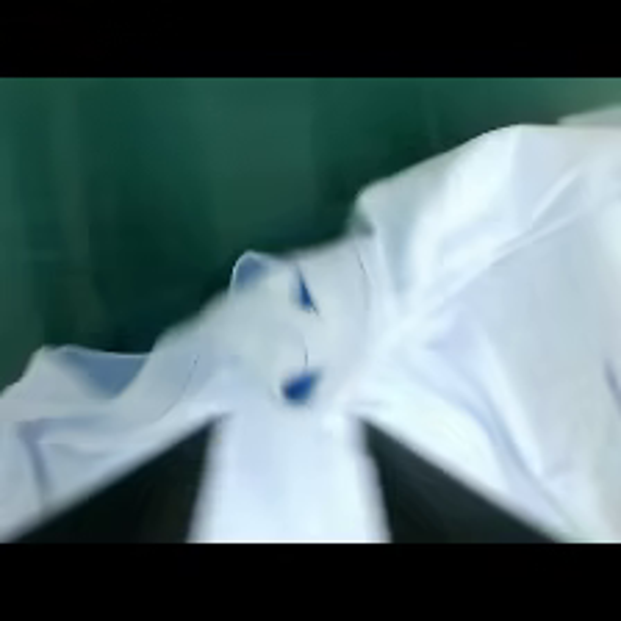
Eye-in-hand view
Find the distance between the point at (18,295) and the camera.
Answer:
28.5 centimeters.
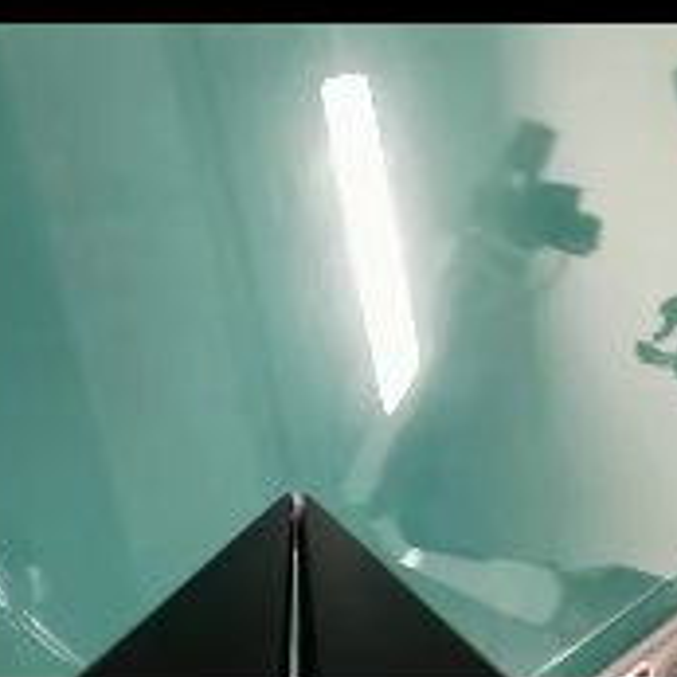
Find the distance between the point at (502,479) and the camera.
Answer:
59.2 centimeters.
